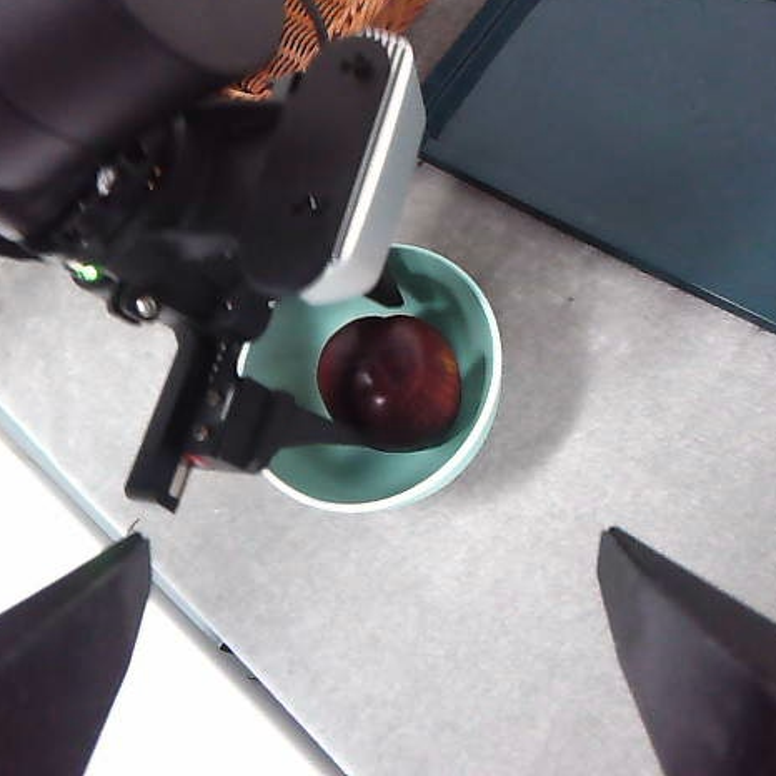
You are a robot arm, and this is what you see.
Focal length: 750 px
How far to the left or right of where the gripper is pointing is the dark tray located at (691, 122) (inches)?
right: 5.9 in

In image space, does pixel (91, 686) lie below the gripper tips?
yes

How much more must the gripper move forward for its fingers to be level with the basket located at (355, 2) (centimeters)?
31.6 cm

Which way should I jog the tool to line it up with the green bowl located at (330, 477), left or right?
left

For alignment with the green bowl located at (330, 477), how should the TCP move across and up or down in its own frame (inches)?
left: 0.8 in, then down: 3.5 in

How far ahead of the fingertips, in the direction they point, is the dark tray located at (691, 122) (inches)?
10.8 in

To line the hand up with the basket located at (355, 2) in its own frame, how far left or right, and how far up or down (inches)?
left: 0.4 in, then up: 4.3 in

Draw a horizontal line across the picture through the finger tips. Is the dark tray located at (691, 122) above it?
yes

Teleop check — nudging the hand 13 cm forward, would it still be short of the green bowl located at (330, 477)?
yes

